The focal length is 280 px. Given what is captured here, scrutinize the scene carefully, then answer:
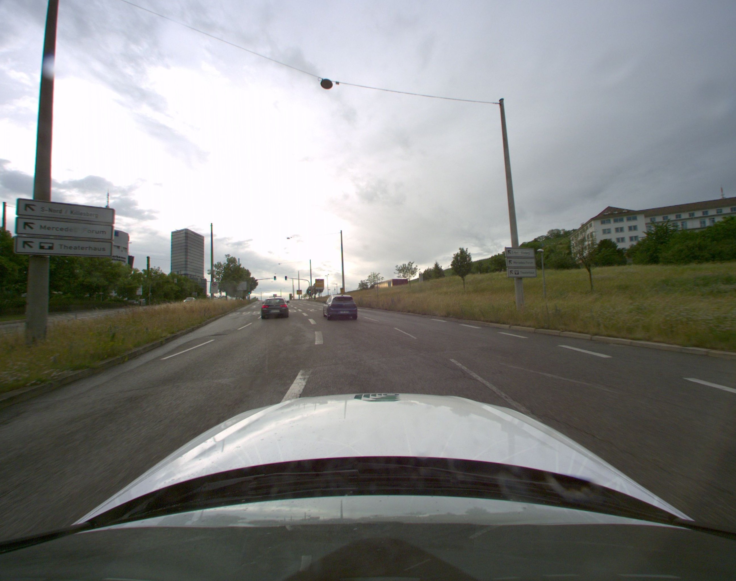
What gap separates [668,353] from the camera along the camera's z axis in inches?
262

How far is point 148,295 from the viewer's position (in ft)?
219

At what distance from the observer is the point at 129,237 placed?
28.6ft

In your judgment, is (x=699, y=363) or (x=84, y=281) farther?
(x=84, y=281)

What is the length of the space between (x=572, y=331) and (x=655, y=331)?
2.07m

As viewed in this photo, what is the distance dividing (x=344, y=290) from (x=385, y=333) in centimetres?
3511

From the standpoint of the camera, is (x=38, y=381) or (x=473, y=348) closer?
(x=38, y=381)

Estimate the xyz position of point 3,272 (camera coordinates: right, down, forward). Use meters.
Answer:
(-35.96, -1.56, 26.78)

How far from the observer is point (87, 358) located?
6.38 m

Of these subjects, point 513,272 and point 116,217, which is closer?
point 116,217

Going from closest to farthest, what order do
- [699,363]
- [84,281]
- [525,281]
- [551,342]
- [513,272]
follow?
[699,363] < [551,342] < [513,272] < [525,281] < [84,281]

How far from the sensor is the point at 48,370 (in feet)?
16.9

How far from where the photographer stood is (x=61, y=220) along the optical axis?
26.2ft

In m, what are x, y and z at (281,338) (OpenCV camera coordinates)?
(-3.28, 1.73, 9.83)

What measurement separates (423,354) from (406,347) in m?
1.01

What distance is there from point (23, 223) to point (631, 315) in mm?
18389

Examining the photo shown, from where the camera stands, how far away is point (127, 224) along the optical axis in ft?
28.8

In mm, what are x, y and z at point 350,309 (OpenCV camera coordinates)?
(-1261, 1148, 15166)

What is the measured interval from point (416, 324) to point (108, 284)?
56485mm

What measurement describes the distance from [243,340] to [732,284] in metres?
25.4

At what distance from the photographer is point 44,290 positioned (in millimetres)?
37607

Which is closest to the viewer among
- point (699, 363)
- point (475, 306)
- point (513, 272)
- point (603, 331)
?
point (699, 363)

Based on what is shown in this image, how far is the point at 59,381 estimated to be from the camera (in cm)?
510
